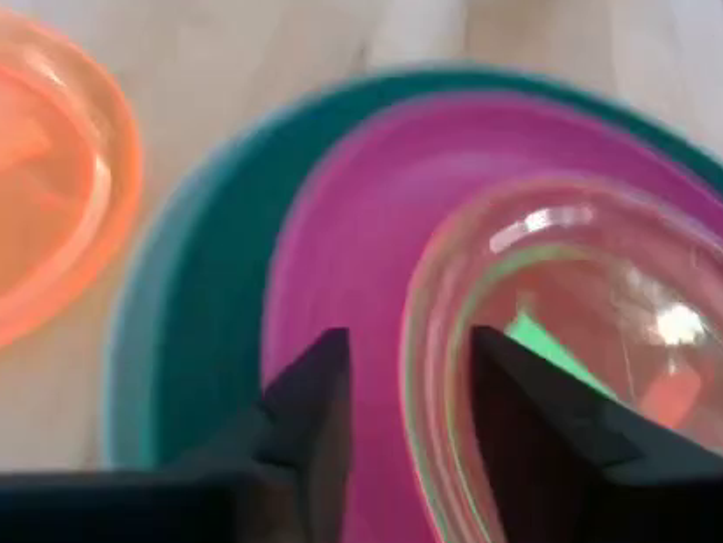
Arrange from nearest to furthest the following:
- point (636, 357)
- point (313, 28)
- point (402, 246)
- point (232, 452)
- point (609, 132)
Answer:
point (232, 452) < point (402, 246) < point (636, 357) < point (609, 132) < point (313, 28)

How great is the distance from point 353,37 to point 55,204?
0.168 meters

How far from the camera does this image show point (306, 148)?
0.167 m

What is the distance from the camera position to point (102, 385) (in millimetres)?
172

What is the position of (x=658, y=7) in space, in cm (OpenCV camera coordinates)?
(20.2, -17.9, 38.9)

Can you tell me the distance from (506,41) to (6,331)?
0.285 metres

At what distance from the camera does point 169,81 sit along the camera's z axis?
0.243m

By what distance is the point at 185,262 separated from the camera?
139 millimetres

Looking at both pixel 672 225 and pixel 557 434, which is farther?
pixel 672 225

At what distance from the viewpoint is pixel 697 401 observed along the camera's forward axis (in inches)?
6.80

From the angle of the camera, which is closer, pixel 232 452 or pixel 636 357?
pixel 232 452

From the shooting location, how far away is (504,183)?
0.175 metres

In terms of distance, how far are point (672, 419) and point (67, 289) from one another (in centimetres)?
19.1

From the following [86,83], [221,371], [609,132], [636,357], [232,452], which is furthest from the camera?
[86,83]

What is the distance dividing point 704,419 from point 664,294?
3.9cm

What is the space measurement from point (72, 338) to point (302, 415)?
13.6cm

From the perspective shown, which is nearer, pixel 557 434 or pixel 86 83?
pixel 557 434

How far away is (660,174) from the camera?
199 millimetres

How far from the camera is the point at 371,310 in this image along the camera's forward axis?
13.3 cm

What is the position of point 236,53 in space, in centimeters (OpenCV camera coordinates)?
(-5.8, -10.1, 26.2)

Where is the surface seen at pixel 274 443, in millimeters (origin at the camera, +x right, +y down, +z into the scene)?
(-10, 19, 64)

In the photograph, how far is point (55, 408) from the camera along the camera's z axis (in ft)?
0.543

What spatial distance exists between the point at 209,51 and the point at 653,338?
8.50 inches
